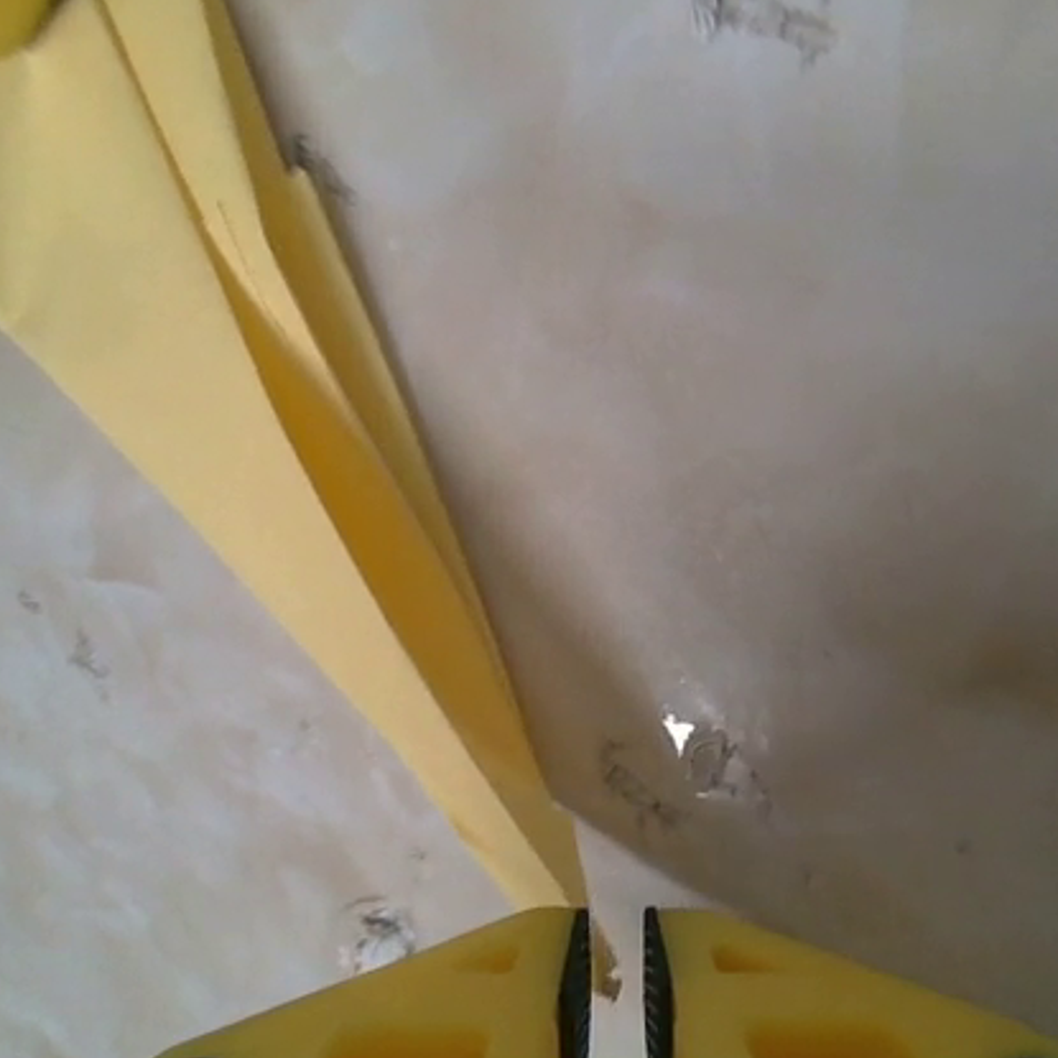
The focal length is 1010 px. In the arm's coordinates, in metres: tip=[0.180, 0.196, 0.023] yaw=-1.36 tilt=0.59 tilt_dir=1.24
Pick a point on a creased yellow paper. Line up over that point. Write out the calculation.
Creased yellow paper: at (93, 182)
Going straight down, the gripper lands at: (688, 890)
Error right in the picture ~ -0.081 m
Error up in the picture ~ 0.079 m
Picture right, in the arm's axes = (cos(yaw), sin(yaw)) = (cos(-1.36), sin(-1.36)) = (0.209, -0.978)
Picture up, in the arm's axes = (-sin(yaw), cos(yaw)) = (0.978, 0.209)
Move = error right * picture right + error up * picture up = -0.081 * (0.209, -0.978) + 0.079 * (0.978, 0.209) = (0.060, 0.096) m
Goal = tip + move = (0.180, 0.196) + (0.060, 0.096) = (0.240, 0.292) m
Length of the move = sqrt(0.060**2 + 0.096**2) = 0.113 m
Lined up already (within 0.02 m)? 0.113 >= 0.02, so no
